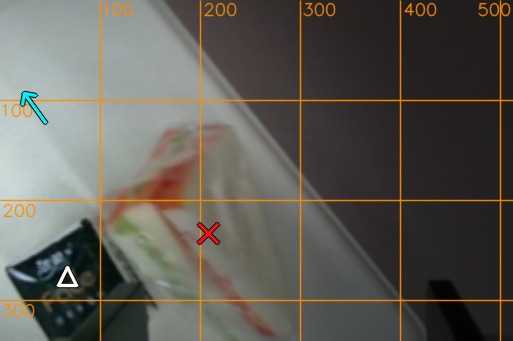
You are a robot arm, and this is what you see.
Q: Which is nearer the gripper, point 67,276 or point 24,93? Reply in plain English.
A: Nearer: point 67,276
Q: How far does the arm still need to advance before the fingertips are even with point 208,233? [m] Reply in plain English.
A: 0.096 meters in the pointing direction.
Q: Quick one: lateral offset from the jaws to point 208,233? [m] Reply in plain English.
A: Probably 0.049 meters left.
